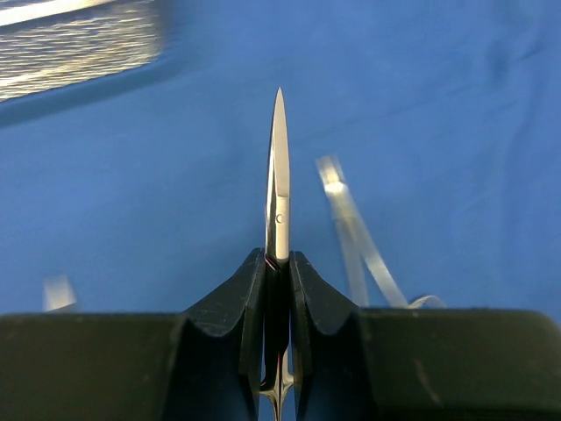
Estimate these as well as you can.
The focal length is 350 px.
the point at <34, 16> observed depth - 0.193 meters
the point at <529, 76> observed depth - 0.276 meters
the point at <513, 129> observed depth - 0.268 meters
